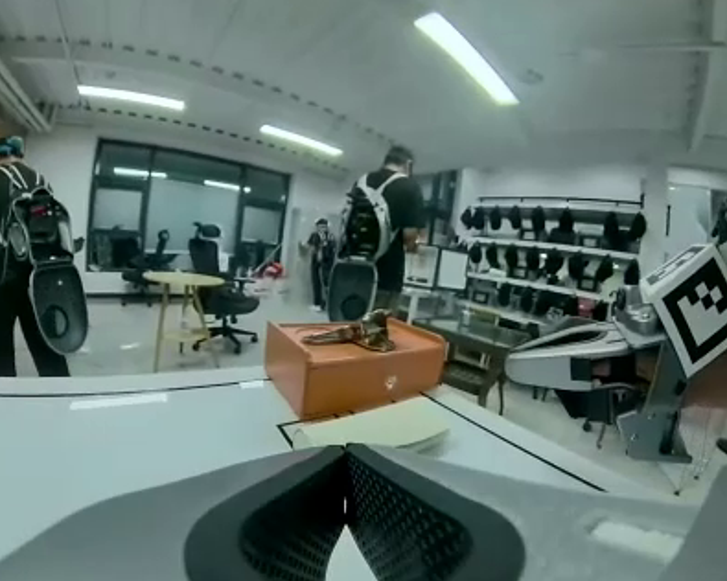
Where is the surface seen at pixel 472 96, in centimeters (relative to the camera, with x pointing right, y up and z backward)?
(118.0, 208.6, -257.3)

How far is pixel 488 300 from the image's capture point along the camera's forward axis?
10.569 feet

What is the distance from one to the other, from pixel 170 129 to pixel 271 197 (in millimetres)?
2182

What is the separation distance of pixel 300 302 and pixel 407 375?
487.8 centimetres

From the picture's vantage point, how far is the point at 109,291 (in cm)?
328.8

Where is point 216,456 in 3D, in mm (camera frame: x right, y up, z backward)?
(-134, -153, -210)

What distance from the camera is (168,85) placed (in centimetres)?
251.1

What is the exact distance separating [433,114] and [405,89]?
23.12 inches

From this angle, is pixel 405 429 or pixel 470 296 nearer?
pixel 405 429

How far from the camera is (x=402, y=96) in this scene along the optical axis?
281.7 centimetres

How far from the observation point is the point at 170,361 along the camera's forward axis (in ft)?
6.257

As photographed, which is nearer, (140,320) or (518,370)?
(518,370)

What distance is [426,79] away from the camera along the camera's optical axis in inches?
95.96

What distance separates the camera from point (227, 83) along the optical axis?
8.114 feet

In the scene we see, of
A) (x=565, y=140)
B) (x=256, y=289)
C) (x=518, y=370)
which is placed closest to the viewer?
(x=518, y=370)

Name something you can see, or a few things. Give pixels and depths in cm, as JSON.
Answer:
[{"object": "case", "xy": [356, 363], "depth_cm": 32.3}]

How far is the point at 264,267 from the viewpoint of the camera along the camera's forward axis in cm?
520.6

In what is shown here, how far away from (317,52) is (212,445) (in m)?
3.124
